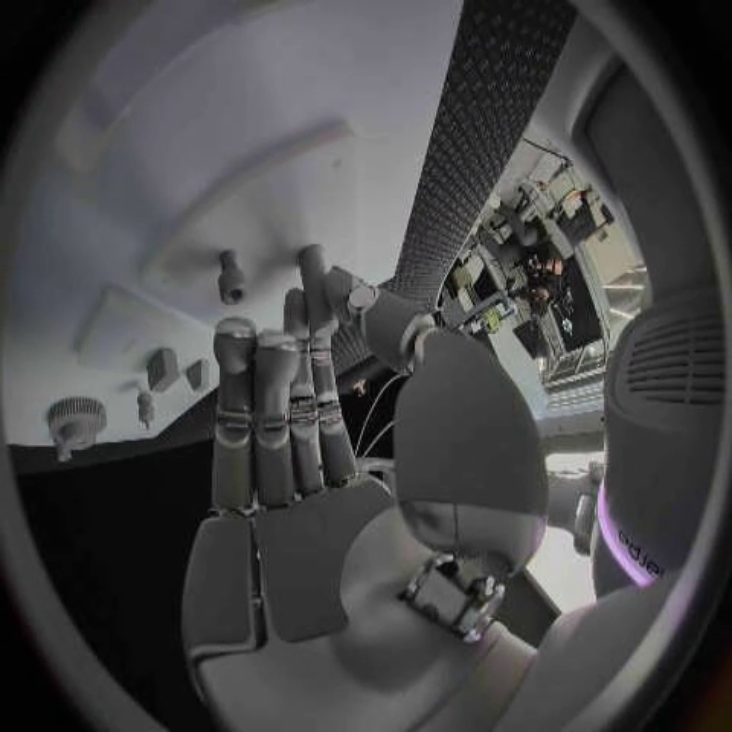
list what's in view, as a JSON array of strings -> ["grey robot hand", "white surface", "raised light-coloured plate", "small peg-like parts", "ridged round part", "small grey blocks", "dark patterned strip", "robot body part with vents and a purple light", "cluttered background area"]
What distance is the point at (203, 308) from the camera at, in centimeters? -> 10.3 cm
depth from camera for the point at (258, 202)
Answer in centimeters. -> 7.4 cm
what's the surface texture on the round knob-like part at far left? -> It has ridges running around its side.
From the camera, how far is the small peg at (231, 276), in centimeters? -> 7.6 cm
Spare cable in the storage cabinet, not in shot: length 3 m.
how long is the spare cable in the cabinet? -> 3 m
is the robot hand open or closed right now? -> The hand is open, with its fingers extended.
